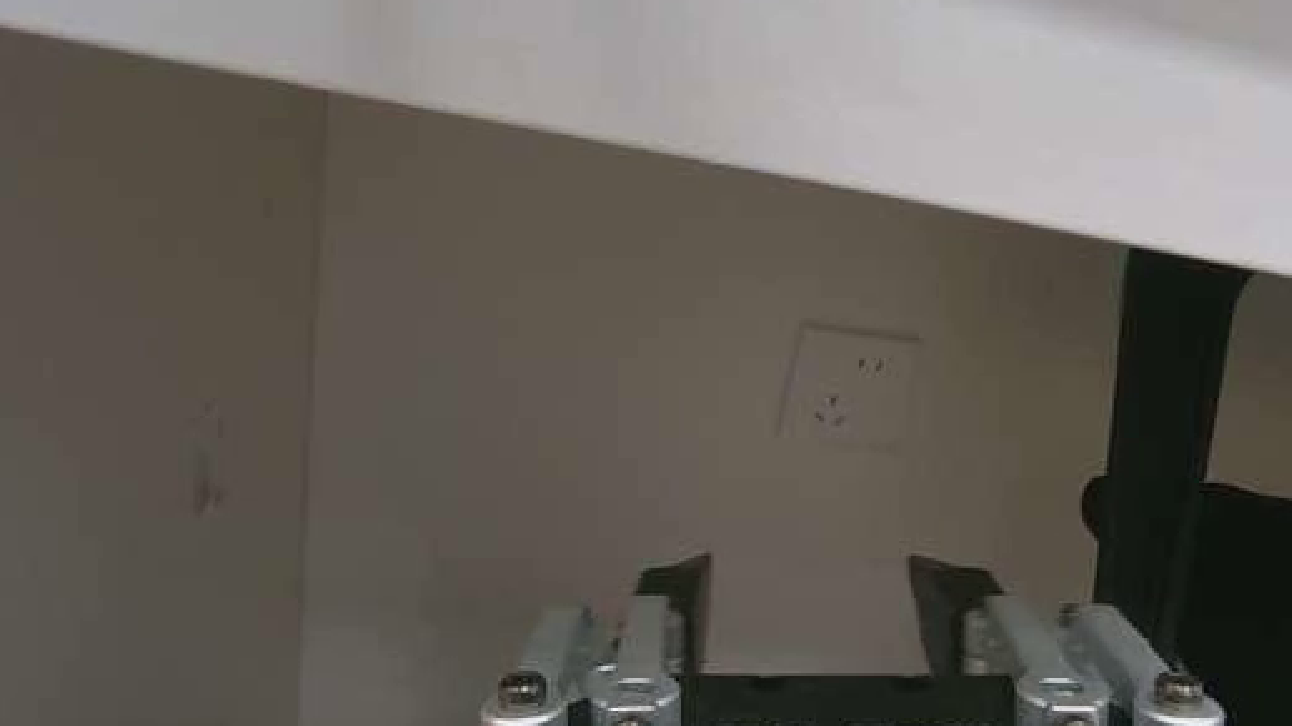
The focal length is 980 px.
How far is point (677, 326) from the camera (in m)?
0.623
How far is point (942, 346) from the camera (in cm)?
66.6
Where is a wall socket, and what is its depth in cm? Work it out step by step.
Position in the image: (847, 386)
Opposite edges: (786, 381), (913, 393)
Apparent size = √((913 - 786)² + (393 - 381)²) = 128 px
Physical size ≈ 8.9 cm
Depth = focal length × physical size / apparent size = 980 × 8.9 / 128 = 68.1 cm
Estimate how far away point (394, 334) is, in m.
0.595
